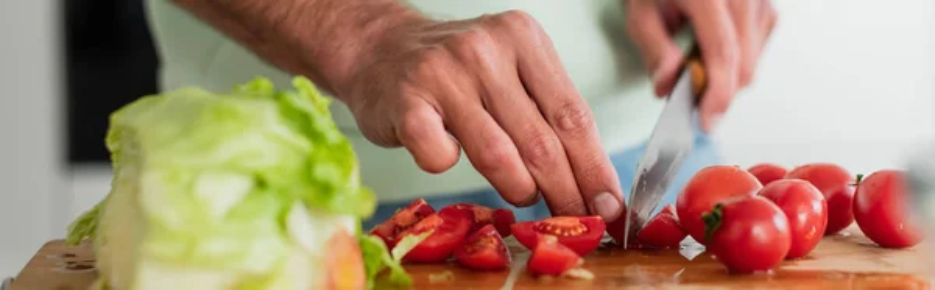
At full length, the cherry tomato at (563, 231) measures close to 50 mm.
